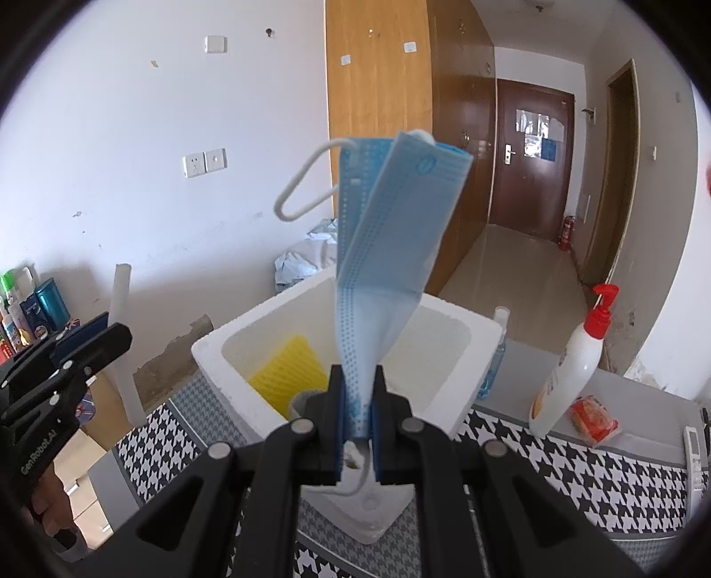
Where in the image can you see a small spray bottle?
(496, 355)

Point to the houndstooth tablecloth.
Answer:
(578, 467)

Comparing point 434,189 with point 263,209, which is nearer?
point 434,189

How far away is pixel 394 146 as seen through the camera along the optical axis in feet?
0.239

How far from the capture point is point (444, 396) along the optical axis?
0.468 ft

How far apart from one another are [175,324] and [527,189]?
3.720 metres

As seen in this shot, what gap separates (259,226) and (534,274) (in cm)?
230.3

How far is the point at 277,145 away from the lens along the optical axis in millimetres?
1060

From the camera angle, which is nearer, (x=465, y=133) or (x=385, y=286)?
(x=385, y=286)

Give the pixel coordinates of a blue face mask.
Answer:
(391, 240)

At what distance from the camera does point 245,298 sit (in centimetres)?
121.7

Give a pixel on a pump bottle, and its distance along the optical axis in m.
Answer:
[573, 369], 0.199 m

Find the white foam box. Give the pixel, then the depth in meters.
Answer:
[449, 311], 0.210 meters

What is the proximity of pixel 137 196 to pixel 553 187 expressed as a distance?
3.831 meters

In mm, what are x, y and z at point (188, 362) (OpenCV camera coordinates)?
(-740, 264, 1022)

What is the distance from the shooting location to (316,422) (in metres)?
0.082

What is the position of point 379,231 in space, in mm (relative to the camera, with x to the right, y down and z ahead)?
(8, -25, 93)

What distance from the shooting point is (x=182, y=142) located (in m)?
0.704

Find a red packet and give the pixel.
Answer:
(593, 420)

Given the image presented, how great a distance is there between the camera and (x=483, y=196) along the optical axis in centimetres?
256.1

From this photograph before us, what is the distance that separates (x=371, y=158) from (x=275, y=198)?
48.58 inches

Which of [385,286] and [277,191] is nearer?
[385,286]

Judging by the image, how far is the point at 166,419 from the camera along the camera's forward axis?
28.4 cm
